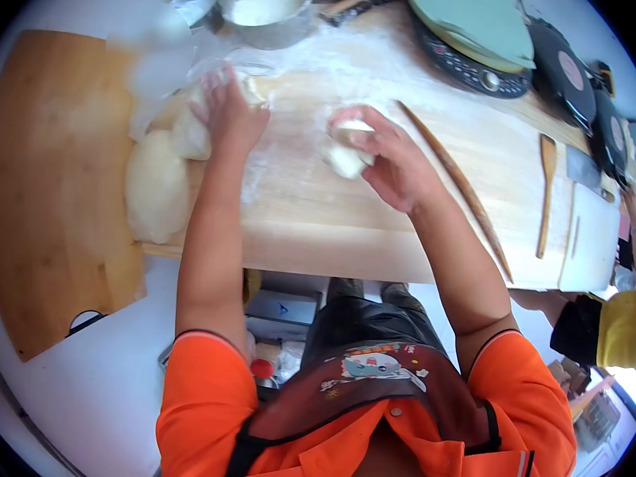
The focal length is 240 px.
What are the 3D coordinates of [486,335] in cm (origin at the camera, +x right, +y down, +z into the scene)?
(22.7, 12.5, 24.9)

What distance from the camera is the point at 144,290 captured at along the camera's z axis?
0.475m

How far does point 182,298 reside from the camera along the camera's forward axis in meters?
0.272

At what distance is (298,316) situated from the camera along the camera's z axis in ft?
3.928

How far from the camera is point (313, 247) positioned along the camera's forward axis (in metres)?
0.443

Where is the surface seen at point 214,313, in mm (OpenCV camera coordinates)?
(-129, 93, 273)

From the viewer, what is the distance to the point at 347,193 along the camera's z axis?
420 mm

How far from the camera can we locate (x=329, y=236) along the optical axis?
0.441 metres

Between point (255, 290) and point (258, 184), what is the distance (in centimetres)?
72.9

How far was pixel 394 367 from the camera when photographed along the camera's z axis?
267 millimetres

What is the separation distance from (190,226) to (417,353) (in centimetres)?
35.2

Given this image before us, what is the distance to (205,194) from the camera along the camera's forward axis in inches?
11.87

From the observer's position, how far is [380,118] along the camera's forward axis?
0.231m

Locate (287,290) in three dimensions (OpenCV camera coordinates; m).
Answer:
(-0.161, 0.279, 1.281)
